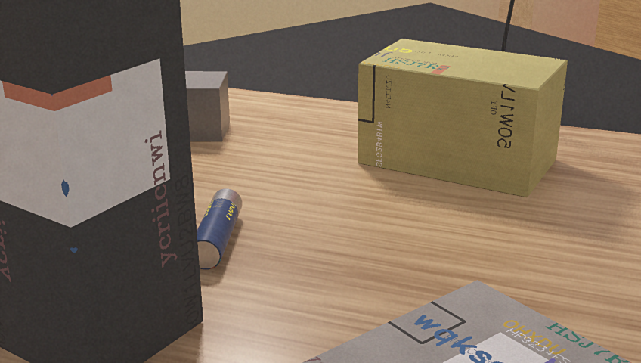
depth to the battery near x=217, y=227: 47 centimetres
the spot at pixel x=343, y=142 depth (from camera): 63 centimetres
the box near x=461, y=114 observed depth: 54 centimetres
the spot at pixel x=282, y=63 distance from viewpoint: 82 centimetres
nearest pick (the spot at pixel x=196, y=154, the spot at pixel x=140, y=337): the spot at pixel x=140, y=337
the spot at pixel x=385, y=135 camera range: 58 centimetres
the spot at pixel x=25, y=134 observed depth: 33 centimetres
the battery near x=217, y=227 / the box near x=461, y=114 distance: 17 centimetres
